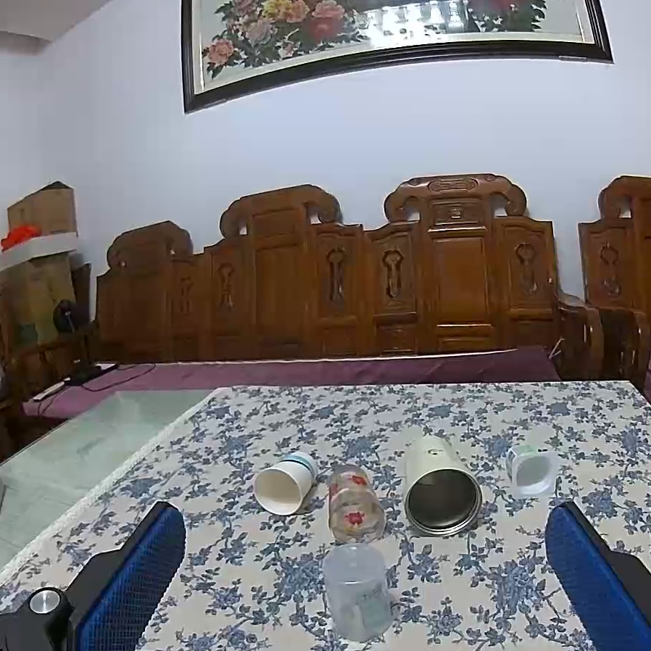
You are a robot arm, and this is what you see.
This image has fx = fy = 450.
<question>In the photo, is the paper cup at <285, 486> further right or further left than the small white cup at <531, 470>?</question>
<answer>left</answer>
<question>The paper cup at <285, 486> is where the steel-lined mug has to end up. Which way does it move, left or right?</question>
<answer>left</answer>
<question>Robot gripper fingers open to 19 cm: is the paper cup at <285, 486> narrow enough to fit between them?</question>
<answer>yes</answer>
